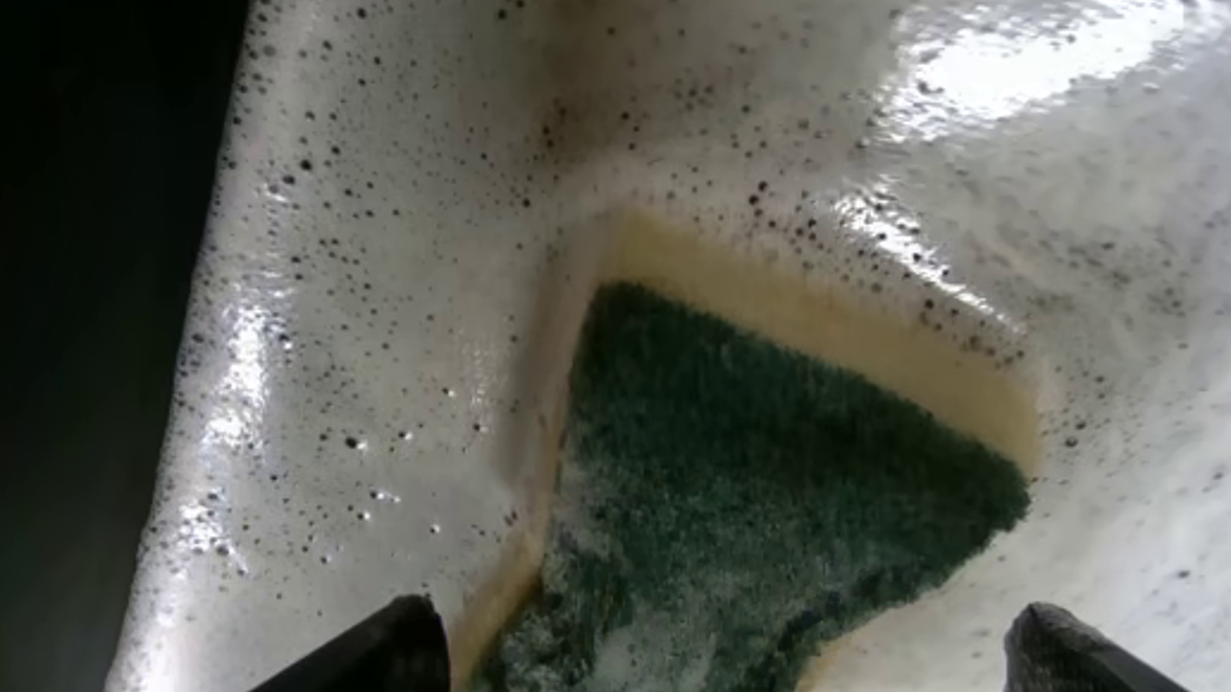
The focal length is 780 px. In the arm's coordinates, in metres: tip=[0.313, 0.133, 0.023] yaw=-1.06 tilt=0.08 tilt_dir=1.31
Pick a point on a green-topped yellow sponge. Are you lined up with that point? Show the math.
Green-topped yellow sponge: pixel (774, 507)
Spot straight below the gripper: (723, 593)
Error right in the picture ~ 0.007 m
Error up in the picture ~ 0.012 m
Picture right, in the arm's axes = (cos(yaw), sin(yaw)) = (cos(-1.06), sin(-1.06)) = (0.489, -0.872)
Picture up, in the arm's axes = (-sin(yaw), cos(yaw)) = (0.872, 0.489)
Move = error right * picture right + error up * picture up = 0.007 * (0.489, -0.872) + 0.012 * (0.872, 0.489) = (0.014, 0.000) m
Goal = tip + move = (0.313, 0.133) + (0.014, 0.000) = (0.327, 0.133) m
Length of the move = sqrt(0.014**2 + 0.000**2) = 0.014 m
Lined up (within 0.02 m)? 0.014 < 0.02, so yes
